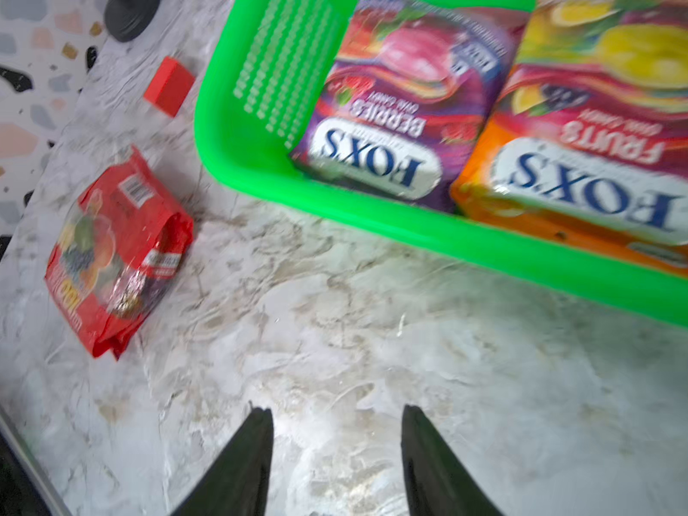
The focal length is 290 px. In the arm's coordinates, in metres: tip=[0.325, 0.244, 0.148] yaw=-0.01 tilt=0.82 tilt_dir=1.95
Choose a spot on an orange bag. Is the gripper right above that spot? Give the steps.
Orange bag: at (618, 133)
Going straight down, the gripper lands at: (406, 380)
Gap right in the picture ~ 0.129 m
Gap up in the picture ~ 0.125 m
Picture right, in the arm's axes = (cos(yaw), sin(yaw)) = (cos(-0.01), sin(-0.01)) = (1.000, -0.010)
Picture up, in the arm's axes = (-sin(yaw), cos(yaw)) = (0.010, 1.000)
Move = gap right * picture right + gap up * picture up = 0.129 * (1.000, -0.010) + 0.125 * (0.010, 1.000) = (0.130, 0.124) m
New position = tip + move = (0.325, 0.244) + (0.130, 0.124) = (0.455, 0.368) m
Length of the move = sqrt(0.130**2 + 0.124**2) = 0.180 m
Lined up (within 0.02 m)? 0.180 >= 0.02, so no
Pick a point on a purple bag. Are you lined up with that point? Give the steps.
Purple bag: at (394, 116)
Going straight down, the gripper lands at: (406, 380)
Gap right in the picture ~ 0.011 m (measured parallel to the ground, though from here the point appears left of the landing spot)
Gap up in the picture ~ 0.164 m
Picture right, in the arm's axes = (cos(yaw), sin(yaw)) = (cos(-0.01), sin(-0.01)) = (1.000, -0.010)
Picture up, in the arm's axes = (-sin(yaw), cos(yaw)) = (0.010, 1.000)
Move = gap right * picture right + gap up * picture up = 0.011 * (1.000, -0.010) + 0.164 * (0.010, 1.000) = (0.013, 0.164) m
New position = tip + move = (0.325, 0.244) + (0.013, 0.164) = (0.338, 0.408) m
Length of the move = sqrt(0.013**2 + 0.164**2) = 0.165 m
Lined up (within 0.02 m)? 0.165 >= 0.02, so no
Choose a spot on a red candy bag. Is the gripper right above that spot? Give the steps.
Red candy bag: at (118, 250)
Going straight down, the gripper lands at: (406, 380)
Gap right in the picture ~ -0.266 m
Gap up in the picture ~ 0.105 m
Picture right, in the arm's axes = (cos(yaw), sin(yaw)) = (cos(-0.01), sin(-0.01)) = (1.000, -0.010)
Picture up, in the arm's axes = (-sin(yaw), cos(yaw)) = (0.010, 1.000)
Move = gap right * picture right + gap up * picture up = -0.266 * (1.000, -0.010) + 0.105 * (0.010, 1.000) = (-0.265, 0.108) m
New position = tip + move = (0.325, 0.244) + (-0.265, 0.108) = (0.060, 0.352) m
Length of the move = sqrt((-0.265)**2 + 0.108**2) = 0.286 m
Lined up (within 0.02 m)? 0.286 >= 0.02, so no
